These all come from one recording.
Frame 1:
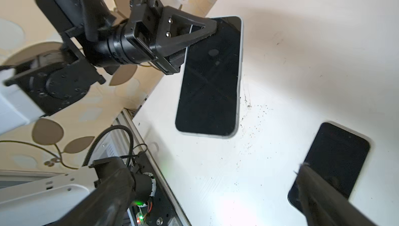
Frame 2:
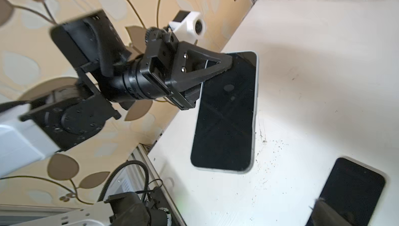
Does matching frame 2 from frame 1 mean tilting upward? yes
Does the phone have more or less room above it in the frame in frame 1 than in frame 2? less
